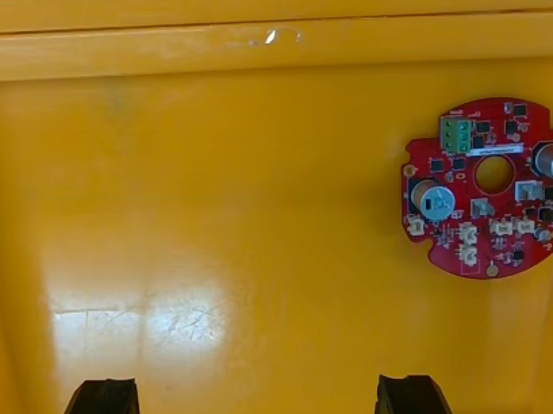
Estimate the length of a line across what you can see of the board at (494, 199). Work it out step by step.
True size ≈ 9.0 cm
Endpoints: (494, 98), (494, 278)
Size in pixels = 278 − 98 = 180 px
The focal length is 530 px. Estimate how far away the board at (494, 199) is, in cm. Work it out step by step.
Distance = focal length × true size / size in pixels = 530 × 9.0 / 180 = 26.5 cm
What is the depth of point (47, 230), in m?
0.263
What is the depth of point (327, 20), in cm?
17.2
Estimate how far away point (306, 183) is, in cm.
26.1
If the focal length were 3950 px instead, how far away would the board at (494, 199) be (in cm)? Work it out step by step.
Distance = focal length × true size / size in pixels = 3950 × 9.0 / 180 = 197.5 cm
